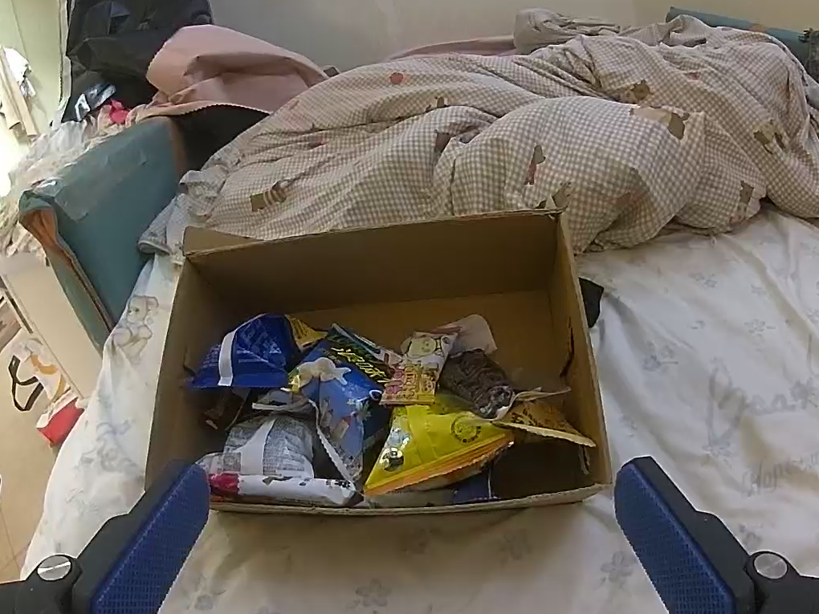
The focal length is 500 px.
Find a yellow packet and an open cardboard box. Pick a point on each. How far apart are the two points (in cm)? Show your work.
Yellow packet: pixel (431, 445), depth ≈ 28.4 cm
Open cardboard box: pixel (368, 262), depth ≈ 36.6 cm
Gap across the image ≈ 12.5 cm
Depth gap = 36.6 - 28.4 = 8.2 cm
Total distance = √(gap across the image² + depth gap²) = √(12.5² + 8.2²) = 14.9 cm
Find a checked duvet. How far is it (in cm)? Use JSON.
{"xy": [511, 141], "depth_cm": 53.4}
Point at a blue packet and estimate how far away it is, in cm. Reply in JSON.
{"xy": [250, 354], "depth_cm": 33.4}
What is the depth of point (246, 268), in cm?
36.6
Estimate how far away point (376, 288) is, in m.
0.400
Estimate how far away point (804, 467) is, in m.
0.258
